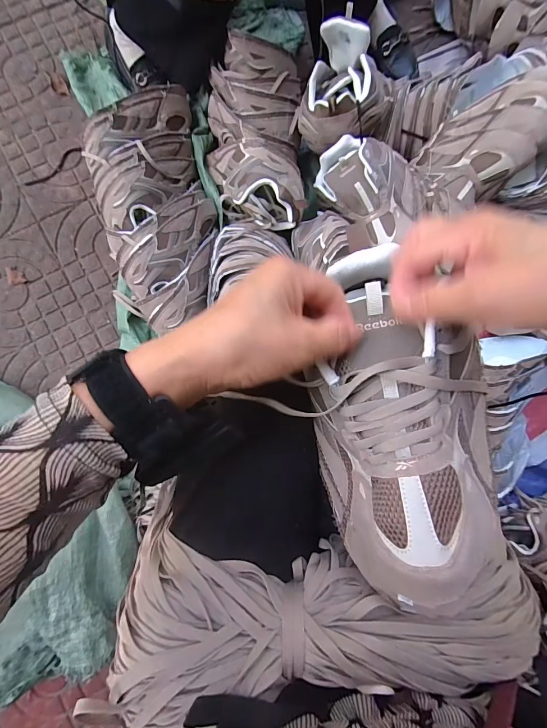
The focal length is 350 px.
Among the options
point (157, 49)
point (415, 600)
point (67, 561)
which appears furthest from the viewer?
point (157, 49)

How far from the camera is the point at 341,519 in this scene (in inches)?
11.63

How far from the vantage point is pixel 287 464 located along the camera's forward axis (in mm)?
314

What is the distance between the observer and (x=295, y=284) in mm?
199

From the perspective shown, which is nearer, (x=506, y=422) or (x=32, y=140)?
(x=506, y=422)

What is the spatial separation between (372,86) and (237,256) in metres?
0.390

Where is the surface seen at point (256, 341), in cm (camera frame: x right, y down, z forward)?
(-0.9, -1.2, 18.2)

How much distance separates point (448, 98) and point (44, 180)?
2.933 ft

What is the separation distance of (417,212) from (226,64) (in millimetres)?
491

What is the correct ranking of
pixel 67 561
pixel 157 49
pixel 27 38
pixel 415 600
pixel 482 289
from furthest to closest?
1. pixel 27 38
2. pixel 157 49
3. pixel 67 561
4. pixel 415 600
5. pixel 482 289

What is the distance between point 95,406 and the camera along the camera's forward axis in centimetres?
16.4

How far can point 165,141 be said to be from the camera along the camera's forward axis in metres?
0.688

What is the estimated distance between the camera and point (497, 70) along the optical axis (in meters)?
0.763

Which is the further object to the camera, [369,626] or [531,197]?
[531,197]

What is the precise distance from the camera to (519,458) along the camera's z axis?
66.8cm

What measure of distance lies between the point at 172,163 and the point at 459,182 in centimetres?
56.6

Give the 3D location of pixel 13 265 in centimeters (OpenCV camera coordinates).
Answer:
(-58.6, -22.2, 77.7)

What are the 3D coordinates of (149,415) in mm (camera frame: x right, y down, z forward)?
(-61, 25, 170)

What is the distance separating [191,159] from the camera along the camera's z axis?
0.734 meters

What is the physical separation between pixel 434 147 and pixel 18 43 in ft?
3.206

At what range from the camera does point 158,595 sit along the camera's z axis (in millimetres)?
275

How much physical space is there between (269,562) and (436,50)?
1228mm

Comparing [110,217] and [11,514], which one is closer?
[11,514]
